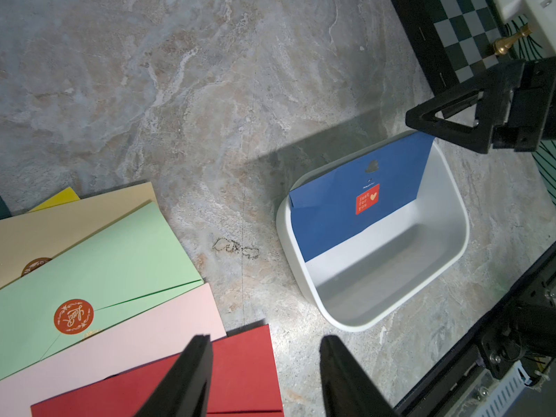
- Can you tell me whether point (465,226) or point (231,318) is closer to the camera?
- point (231,318)
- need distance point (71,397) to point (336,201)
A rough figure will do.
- 12 inches
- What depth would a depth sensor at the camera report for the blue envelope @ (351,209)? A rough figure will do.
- 11 inches
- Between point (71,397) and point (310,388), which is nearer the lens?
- point (71,397)
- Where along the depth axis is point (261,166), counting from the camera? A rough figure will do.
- 12 inches
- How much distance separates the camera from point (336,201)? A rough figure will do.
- 10 inches
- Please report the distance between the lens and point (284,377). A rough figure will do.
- 11 inches
